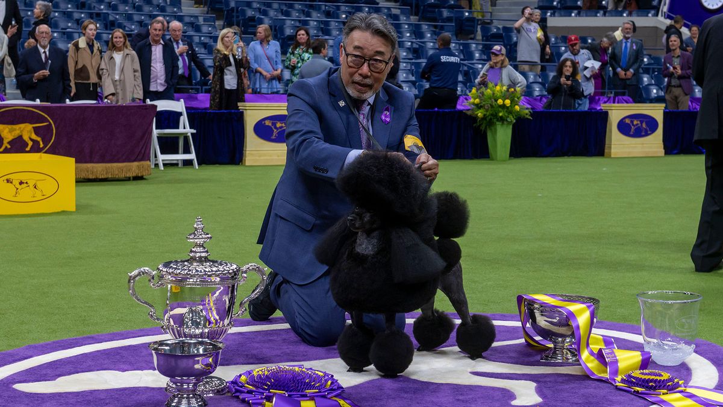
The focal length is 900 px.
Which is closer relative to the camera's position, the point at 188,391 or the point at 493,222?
the point at 188,391

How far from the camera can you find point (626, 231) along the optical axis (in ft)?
20.5

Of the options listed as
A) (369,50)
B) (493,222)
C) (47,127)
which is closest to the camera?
(369,50)

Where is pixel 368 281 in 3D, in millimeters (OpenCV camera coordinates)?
(21, 231, 2682)

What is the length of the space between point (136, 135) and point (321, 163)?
264 inches

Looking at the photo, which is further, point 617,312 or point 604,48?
point 604,48

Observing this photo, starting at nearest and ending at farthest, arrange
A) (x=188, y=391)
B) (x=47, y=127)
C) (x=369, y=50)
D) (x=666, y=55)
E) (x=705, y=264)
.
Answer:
(x=188, y=391), (x=369, y=50), (x=705, y=264), (x=47, y=127), (x=666, y=55)

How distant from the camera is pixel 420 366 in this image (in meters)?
3.03

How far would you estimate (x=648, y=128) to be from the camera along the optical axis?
46.2 ft

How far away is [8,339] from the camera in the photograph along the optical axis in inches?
132

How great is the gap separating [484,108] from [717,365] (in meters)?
9.66

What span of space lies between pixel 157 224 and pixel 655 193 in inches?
189

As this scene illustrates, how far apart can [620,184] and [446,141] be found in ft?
12.2

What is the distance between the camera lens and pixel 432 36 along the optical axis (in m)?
18.9

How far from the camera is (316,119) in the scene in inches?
127

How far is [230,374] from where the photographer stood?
292 centimetres

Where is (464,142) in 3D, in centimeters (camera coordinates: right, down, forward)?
(149, -88, 1304)

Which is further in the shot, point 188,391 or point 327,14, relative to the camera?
point 327,14

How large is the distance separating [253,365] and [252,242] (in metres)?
2.72

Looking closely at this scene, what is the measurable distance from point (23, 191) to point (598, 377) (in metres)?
5.28

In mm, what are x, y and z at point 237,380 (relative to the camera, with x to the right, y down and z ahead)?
(-379, 538, 2742)

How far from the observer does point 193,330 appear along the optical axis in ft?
9.42

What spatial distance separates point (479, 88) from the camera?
12.7 m
